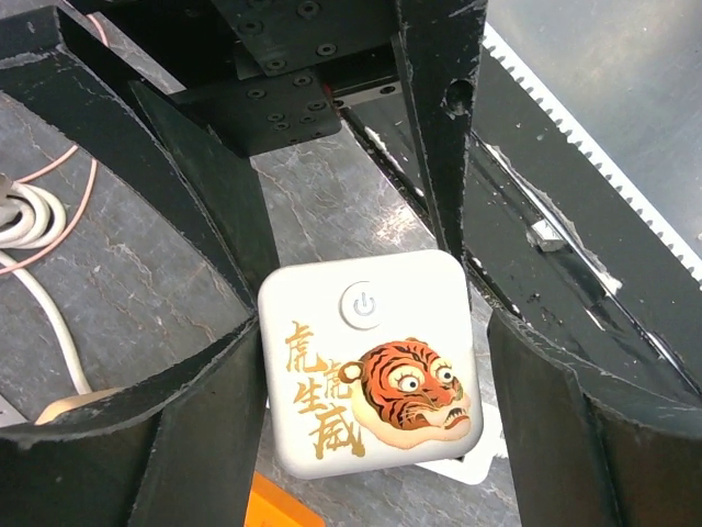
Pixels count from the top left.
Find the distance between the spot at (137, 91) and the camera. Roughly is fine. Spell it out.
Twelve centimetres
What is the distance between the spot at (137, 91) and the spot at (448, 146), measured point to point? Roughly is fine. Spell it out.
Eight centimetres
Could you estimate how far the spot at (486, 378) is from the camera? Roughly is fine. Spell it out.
Thirty-two centimetres
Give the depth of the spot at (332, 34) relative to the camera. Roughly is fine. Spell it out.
Thirteen centimetres
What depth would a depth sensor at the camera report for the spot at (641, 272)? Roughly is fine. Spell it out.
Thirty-two centimetres
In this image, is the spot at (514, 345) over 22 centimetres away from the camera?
No
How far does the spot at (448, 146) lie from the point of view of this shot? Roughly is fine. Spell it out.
Thirteen centimetres
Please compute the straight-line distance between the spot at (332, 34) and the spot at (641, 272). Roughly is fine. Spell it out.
Twenty-nine centimetres
